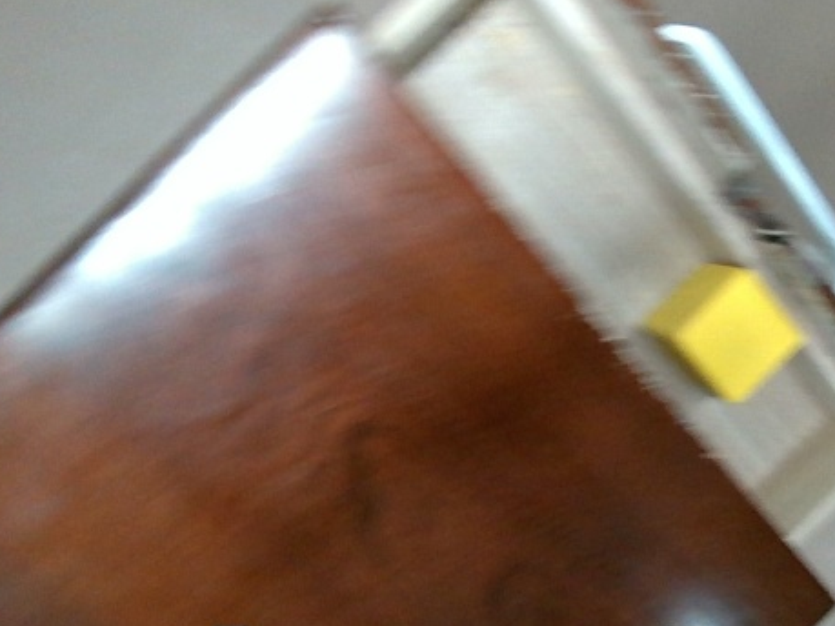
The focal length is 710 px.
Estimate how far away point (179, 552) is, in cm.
27.4
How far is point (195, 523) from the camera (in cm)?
27.3
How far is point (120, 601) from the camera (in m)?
0.274
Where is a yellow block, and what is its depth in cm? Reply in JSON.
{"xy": [724, 324], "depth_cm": 35.1}
